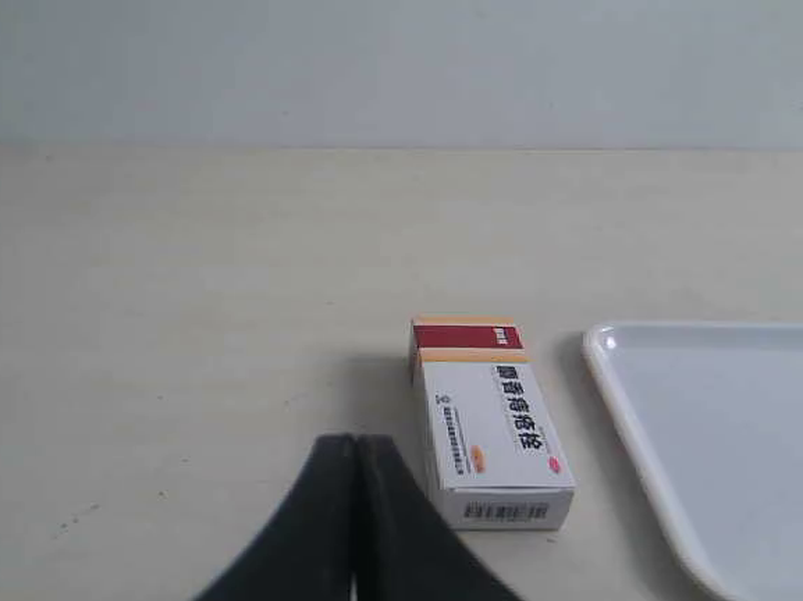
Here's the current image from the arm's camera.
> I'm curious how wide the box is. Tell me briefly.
roughly 61 millimetres
